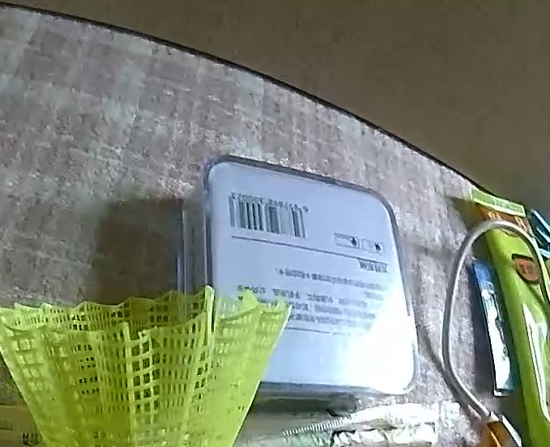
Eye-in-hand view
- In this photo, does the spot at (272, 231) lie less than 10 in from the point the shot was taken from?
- Yes
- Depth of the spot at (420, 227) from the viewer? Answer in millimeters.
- 214 mm
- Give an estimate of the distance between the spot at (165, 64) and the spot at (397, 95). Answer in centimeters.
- 10.0 cm
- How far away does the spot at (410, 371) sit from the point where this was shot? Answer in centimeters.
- 14.3 cm
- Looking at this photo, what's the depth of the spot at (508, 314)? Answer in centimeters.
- 20.5 cm
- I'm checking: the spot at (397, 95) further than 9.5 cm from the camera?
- Yes
